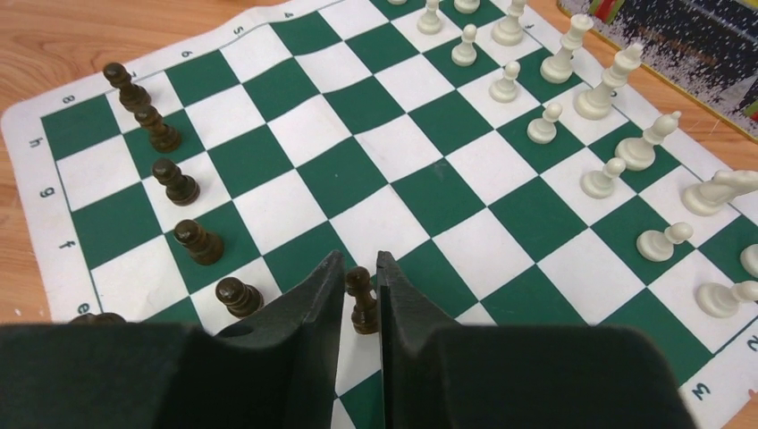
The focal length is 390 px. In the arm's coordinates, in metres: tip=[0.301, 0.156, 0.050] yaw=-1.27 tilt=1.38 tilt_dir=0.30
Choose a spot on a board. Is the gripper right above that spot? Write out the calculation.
Board: at (429, 170)
Where the gripper would land: (362, 293)
Offset right in the picture ≈ 0.036 m
Offset up in the picture ≈ 0.068 m
Picture right, in the arm's axes = (cos(yaw), sin(yaw)) = (cos(-1.27), sin(-1.27)) = (0.296, -0.955)
Picture up, in the arm's axes = (-sin(yaw), cos(yaw)) = (0.955, 0.296)
Move = offset right × picture right + offset up × picture up = 0.036 × (0.296, -0.955) + 0.068 × (0.955, 0.296) = (0.076, -0.014) m
New position = tip + move = (0.301, 0.156) + (0.076, -0.014) = (0.377, 0.142) m
Length of the move = √(0.076² + (-0.014)²) = 0.077 m
Lined up (within 0.02 m)? 0.077 ≥ 0.02, so no
